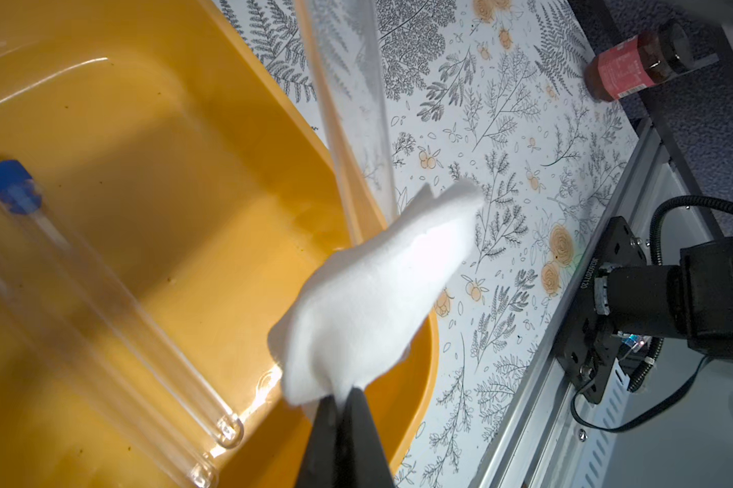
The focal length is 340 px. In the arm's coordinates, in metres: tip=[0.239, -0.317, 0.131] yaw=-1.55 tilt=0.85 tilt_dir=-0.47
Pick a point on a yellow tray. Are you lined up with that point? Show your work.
Yellow tray: at (108, 11)
Going straight down, the gripper lands at: (244, 356)
Gap right in the picture ≈ -0.080 m
Gap up in the picture ≈ 0.145 m
Picture right, in the arm's axes = (cos(yaw), sin(yaw)) = (cos(-1.55), sin(-1.55)) = (0.021, -1.000)
Picture up, in the arm's axes = (-sin(yaw), cos(yaw)) = (1.000, 0.021)
Move = gap right × picture right + gap up × picture up = -0.080 × (0.021, -1.000) + 0.145 × (1.000, 0.021) = (0.143, 0.083) m
Target = tip + move = (0.239, -0.317) + (0.143, 0.083) = (0.382, -0.234) m
Distance to move = √(0.143² + 0.083²) = 0.165 m
Lined up (within 0.02 m)? 0.165 ≥ 0.02, so no
